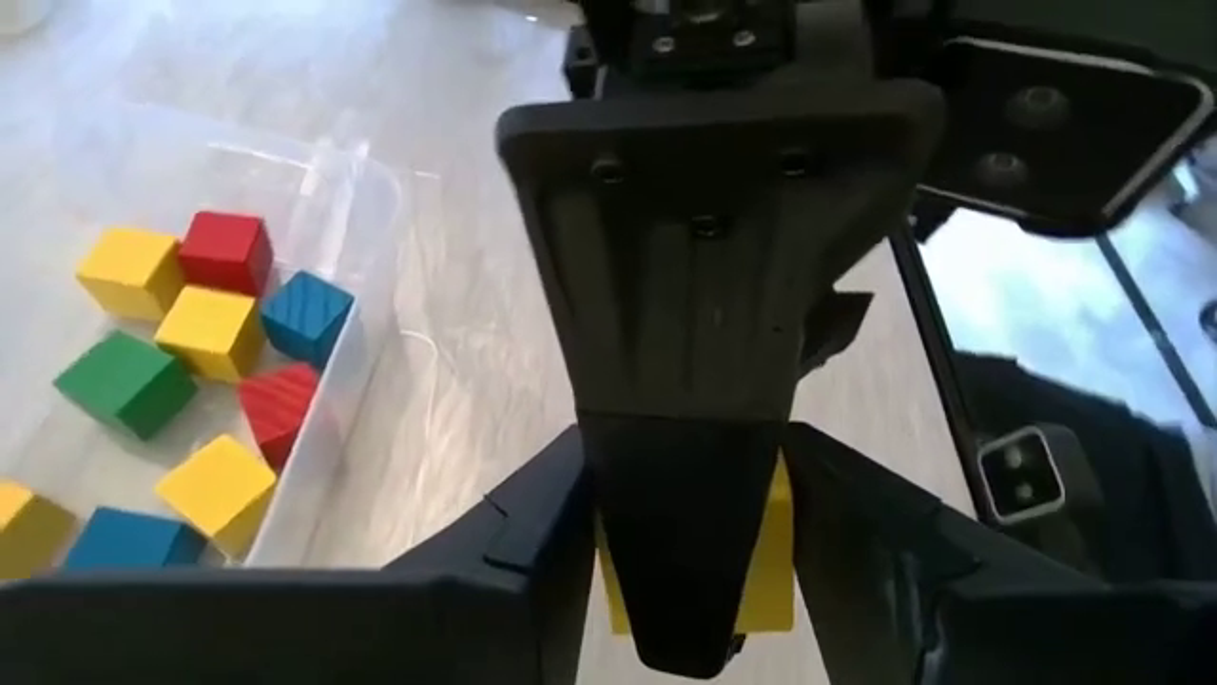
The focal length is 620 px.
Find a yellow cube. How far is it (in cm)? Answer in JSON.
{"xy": [128, 273], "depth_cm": 26.5}
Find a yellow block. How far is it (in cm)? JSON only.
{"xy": [217, 488], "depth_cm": 22.8}
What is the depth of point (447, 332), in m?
0.328
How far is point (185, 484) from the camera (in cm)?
22.6
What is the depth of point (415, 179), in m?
0.380
